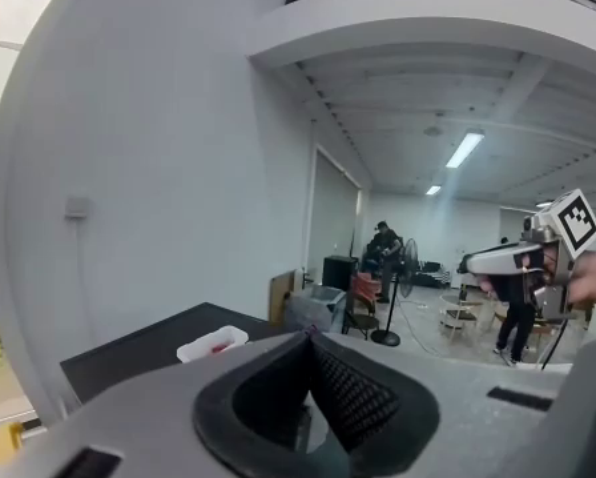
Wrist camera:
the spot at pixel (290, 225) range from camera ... 206.4 centimetres
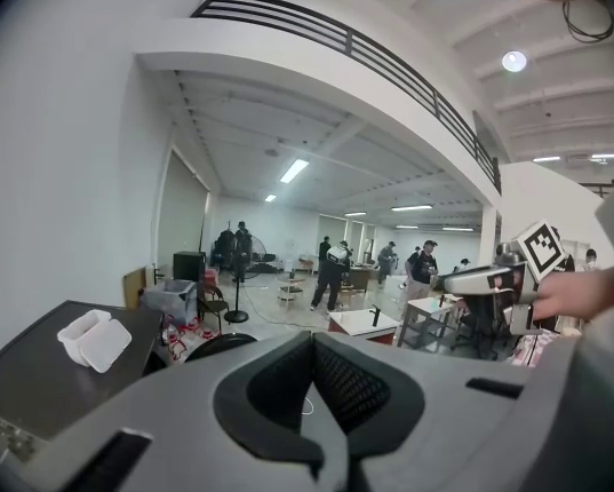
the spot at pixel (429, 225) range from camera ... 524.5 centimetres
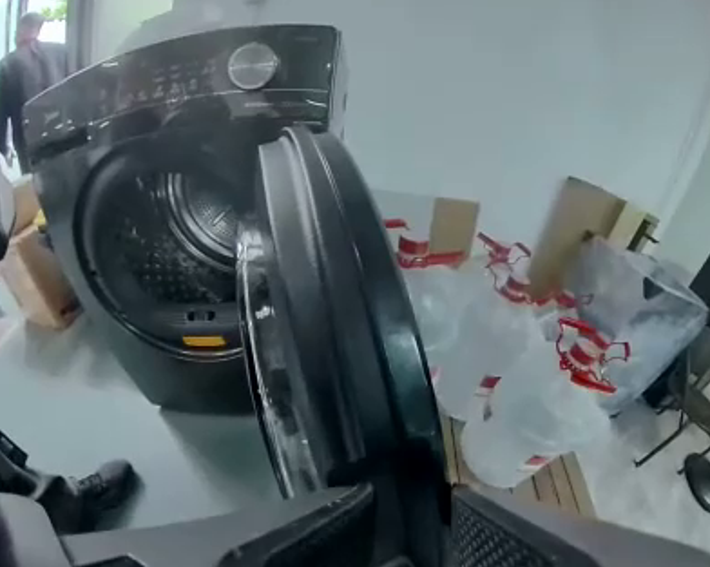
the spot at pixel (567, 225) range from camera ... 109.2 centimetres
